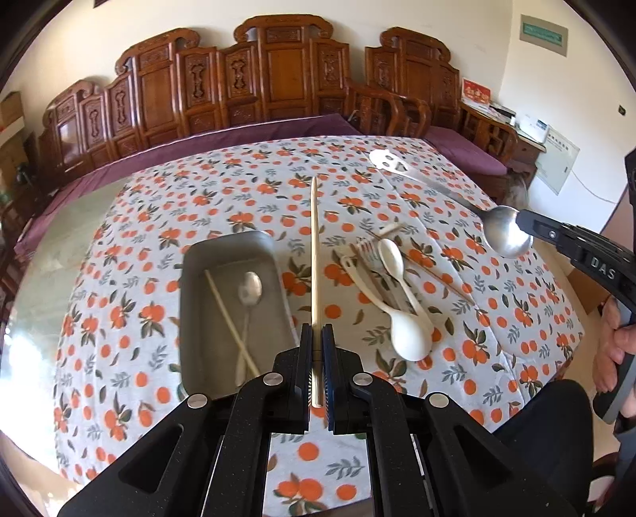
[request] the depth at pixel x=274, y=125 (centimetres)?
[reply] approximately 104.0 cm
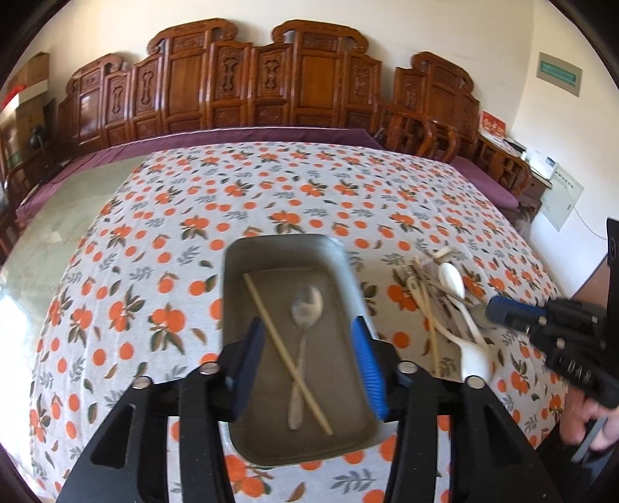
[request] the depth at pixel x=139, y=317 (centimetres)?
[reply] approximately 21.6 cm
